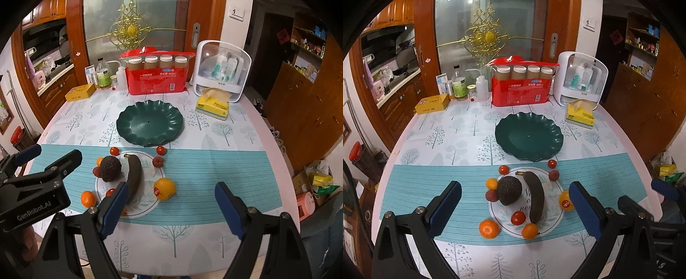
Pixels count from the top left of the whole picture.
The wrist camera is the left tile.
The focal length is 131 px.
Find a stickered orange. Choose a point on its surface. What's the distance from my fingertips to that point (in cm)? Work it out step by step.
Where the fingertips would meet: at (173, 183), depth ~ 12.9 cm
Stickered orange: at (164, 189), depth ~ 28.6 cm
Forward = object depth - fingertip depth = 28.6 - 12.9 = 15.7 cm
Right of the fingertips ~ -1.8 cm
Down from the fingertips ~ 5.7 cm
Straight-line distance = sqrt(forward**2 + right**2 + down**2) = sqrt(15.7**2 + (-1.8)**2 + 5.7**2) = 16.8 cm
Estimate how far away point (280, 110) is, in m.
1.471
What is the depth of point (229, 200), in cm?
8.5
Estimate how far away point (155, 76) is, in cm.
52.3
